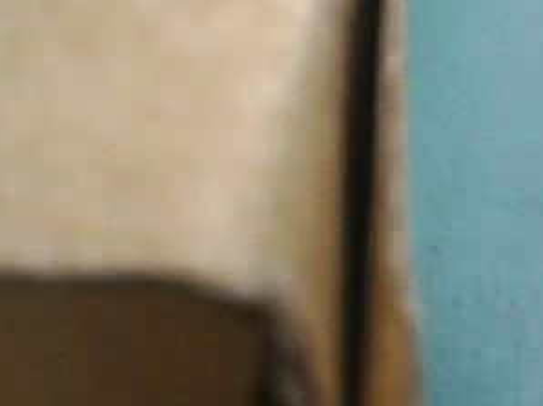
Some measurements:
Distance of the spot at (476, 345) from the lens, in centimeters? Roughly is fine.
Around 28 cm
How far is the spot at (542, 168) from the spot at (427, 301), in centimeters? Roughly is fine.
Around 6 cm
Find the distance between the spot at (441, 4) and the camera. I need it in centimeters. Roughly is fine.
Around 33 cm
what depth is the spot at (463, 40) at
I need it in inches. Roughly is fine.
Around 13 in
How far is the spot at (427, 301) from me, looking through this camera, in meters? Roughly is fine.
Around 0.29 m
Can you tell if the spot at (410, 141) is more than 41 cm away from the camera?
No
